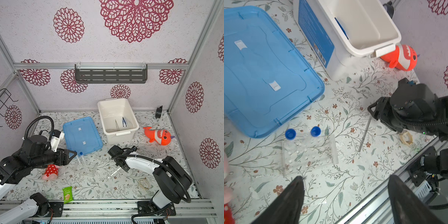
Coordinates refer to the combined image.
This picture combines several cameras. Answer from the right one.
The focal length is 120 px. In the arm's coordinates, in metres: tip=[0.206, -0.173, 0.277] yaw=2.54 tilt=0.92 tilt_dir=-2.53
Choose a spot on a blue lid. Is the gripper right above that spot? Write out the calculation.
Blue lid: at (243, 64)
Spot straight below the gripper: (302, 169)
Error right in the picture ~ -0.180 m
Error up in the picture ~ 0.246 m
Picture right, in the arm's axes = (cos(yaw), sin(yaw)) = (cos(2.54), sin(2.54)) = (-0.824, 0.566)
Picture up, in the arm's axes = (-sin(yaw), cos(yaw)) = (-0.566, -0.824)
Move = error right * picture right + error up * picture up = -0.180 * (-0.824, 0.566) + 0.246 * (-0.566, -0.824) = (0.009, -0.305) m
Goal = tip + move = (0.206, -0.173) + (0.009, -0.305) = (0.215, -0.478) m
Distance to move = sqrt(0.009**2 + (-0.305)**2) = 0.305 m
Lined up (within 0.02 m)? 0.305 >= 0.02, so no
